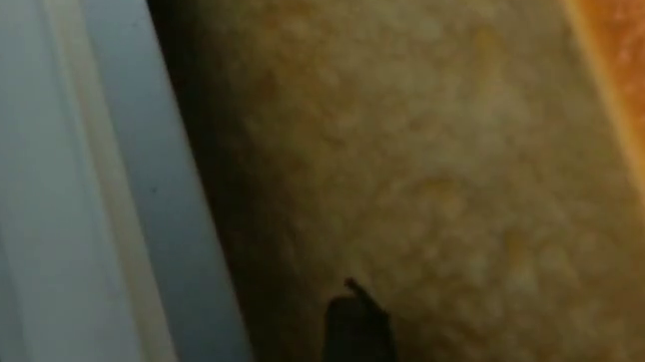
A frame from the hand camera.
**Is distance camera to the spot at 555,24 smaller than 20 centimetres? (Y/N)**
Y

**Tell me how far into the scene the spot at 503,189 sits, measured from the camera. Give it in cm. Leave out the unit.**
9.2

**I want to know how far the spot at 345,254 is from the camera. Give it in cm. Leave out the unit.**
11.6

**quick q: the spot at 539,75 under 10 centimetres from the cam? (Y/N)**
Y

